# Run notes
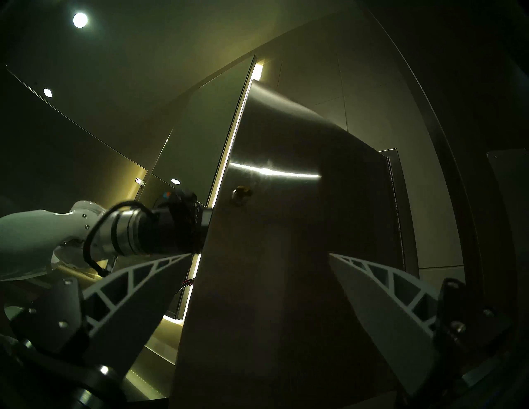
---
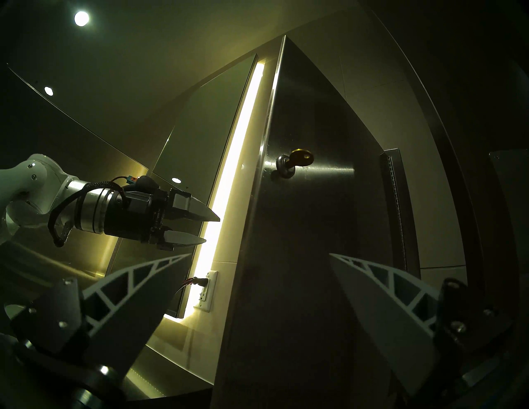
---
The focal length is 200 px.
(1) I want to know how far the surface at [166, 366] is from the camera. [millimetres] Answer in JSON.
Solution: {"estimate_mm": 515}
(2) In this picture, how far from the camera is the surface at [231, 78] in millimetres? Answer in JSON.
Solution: {"estimate_mm": 1165}
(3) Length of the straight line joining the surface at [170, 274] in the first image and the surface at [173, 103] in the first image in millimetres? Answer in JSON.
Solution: {"estimate_mm": 2044}
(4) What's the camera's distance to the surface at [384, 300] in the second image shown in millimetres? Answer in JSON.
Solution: {"estimate_mm": 66}
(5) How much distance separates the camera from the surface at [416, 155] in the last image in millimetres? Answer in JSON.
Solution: {"estimate_mm": 456}
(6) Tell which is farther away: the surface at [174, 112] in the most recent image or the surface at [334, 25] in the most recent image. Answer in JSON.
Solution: {"estimate": "surface at [174, 112] in the most recent image"}
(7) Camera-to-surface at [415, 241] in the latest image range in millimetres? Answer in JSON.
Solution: {"estimate_mm": 379}
